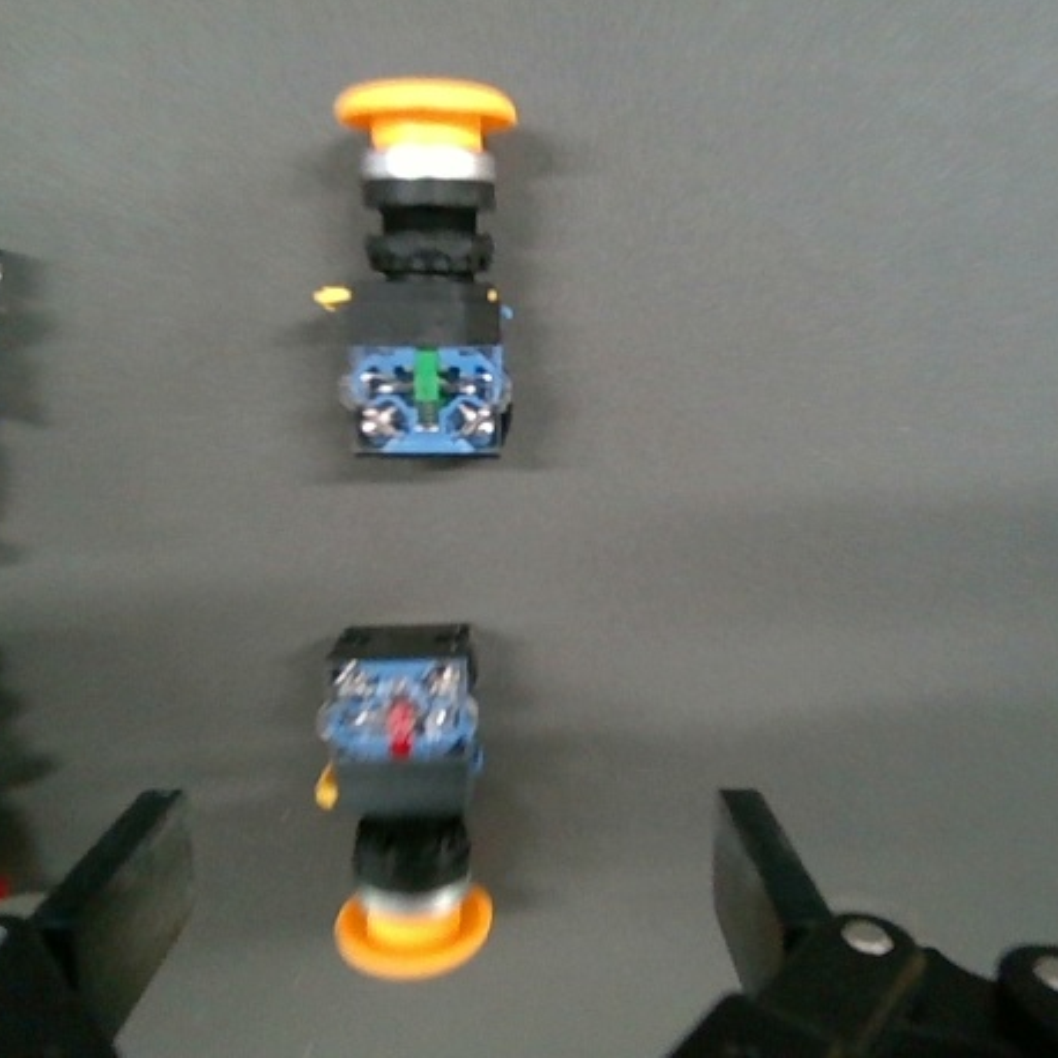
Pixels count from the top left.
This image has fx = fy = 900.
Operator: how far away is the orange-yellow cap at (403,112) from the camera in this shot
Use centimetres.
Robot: 18.1 centimetres.
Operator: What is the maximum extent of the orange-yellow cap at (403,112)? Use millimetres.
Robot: 37 millimetres.
